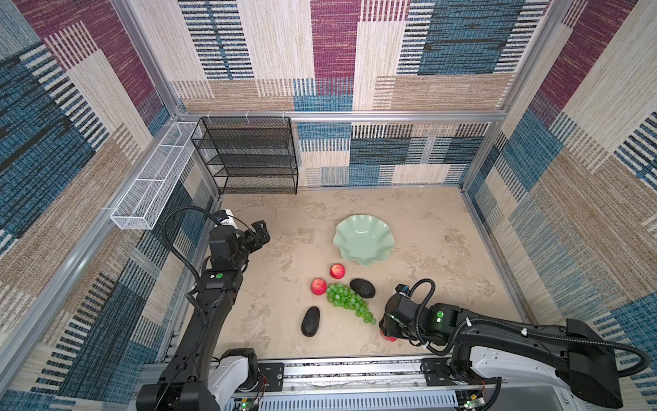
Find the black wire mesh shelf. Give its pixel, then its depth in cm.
(239, 154), 112.5 cm
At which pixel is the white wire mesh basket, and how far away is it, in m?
(140, 207), 0.715 m
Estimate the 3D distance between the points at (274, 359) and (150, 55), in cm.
99.6
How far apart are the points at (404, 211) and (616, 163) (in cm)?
65.5
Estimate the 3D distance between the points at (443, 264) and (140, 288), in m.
1.014
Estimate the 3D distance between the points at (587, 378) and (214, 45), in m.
1.148
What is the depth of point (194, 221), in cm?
108.3
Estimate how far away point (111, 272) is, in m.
0.674
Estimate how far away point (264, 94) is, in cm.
91.0
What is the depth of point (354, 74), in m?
0.868
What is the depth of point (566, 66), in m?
0.725
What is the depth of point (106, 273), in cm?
66.0
